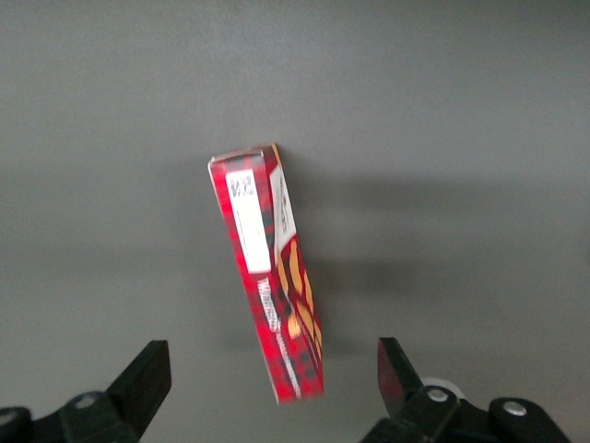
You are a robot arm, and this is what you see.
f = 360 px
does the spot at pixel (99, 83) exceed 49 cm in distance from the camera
No.
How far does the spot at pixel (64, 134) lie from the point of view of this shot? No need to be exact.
35 cm.
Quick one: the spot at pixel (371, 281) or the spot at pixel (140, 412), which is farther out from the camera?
The spot at pixel (371, 281).
